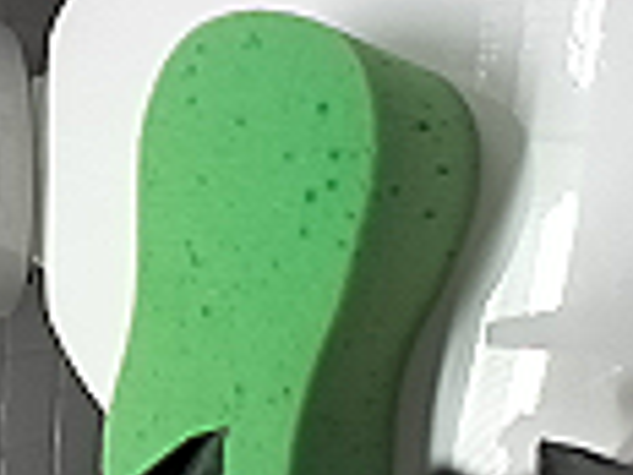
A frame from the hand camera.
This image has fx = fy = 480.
Can you measure the sponge at pixel (259, 232) to the glossy lid at pixel (613, 188)? (Unit: mm) Leave out the unit.
107
Say the depth of the glossy lid at pixel (613, 188). (Unit: mm) Leave out the unit.
145
Tell me how far into the scene the sponge at pixel (259, 232) sits, measured from the camera. (Unit: mm) Leave out the unit.
149
